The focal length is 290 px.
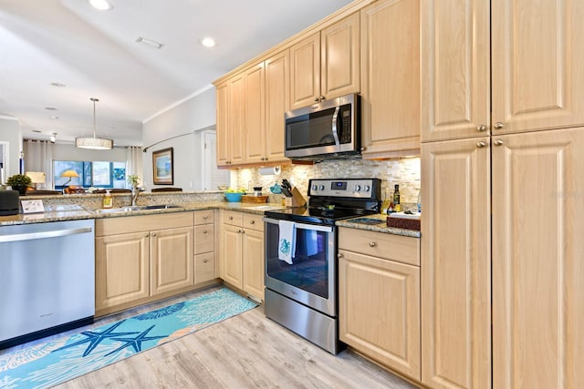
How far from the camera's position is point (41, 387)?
1.60 metres

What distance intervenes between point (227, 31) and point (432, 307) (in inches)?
108

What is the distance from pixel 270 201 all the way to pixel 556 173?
261cm

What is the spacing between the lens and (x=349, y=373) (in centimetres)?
171

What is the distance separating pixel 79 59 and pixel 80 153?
8074mm

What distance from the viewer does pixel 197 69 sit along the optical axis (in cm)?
361

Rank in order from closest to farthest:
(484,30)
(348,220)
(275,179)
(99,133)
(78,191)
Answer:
(484,30) → (348,220) → (275,179) → (78,191) → (99,133)

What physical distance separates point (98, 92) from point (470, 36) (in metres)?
5.17

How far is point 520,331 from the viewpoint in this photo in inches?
47.2

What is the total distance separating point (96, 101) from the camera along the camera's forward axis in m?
5.11

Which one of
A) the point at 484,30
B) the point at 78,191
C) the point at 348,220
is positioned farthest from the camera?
the point at 78,191

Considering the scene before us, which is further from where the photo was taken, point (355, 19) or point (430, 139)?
point (355, 19)

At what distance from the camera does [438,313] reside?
4.66 feet

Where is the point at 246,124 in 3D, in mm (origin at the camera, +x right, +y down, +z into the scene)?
(-484, -754, 3080)

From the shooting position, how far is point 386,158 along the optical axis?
2.00 metres

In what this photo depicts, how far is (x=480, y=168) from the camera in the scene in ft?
4.22

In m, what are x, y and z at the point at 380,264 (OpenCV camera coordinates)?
(0.51, 0.40, 1.64)

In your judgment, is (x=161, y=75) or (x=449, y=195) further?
(x=161, y=75)

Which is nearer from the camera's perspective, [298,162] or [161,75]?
[298,162]

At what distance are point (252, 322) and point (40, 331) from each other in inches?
59.5

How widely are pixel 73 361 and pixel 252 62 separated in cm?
286

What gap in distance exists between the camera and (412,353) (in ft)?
4.97

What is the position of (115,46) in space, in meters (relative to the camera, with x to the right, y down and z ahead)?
(-1.84, -1.54, 2.99)
